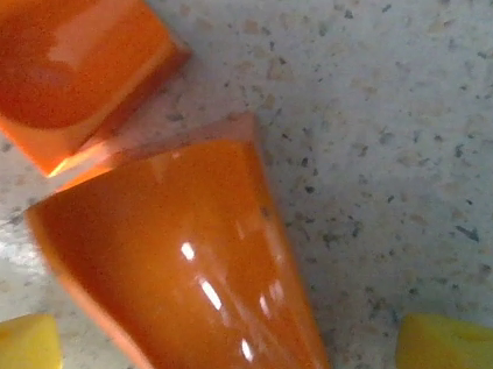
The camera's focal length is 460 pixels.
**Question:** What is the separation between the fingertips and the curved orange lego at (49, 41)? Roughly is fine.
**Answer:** about 66 millimetres

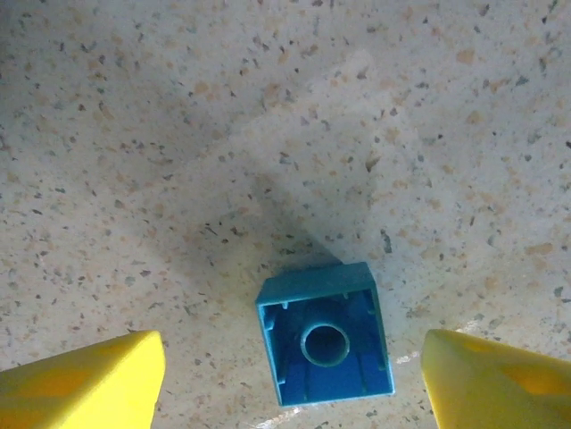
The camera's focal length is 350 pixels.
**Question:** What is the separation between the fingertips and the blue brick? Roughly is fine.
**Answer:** about 11 millimetres

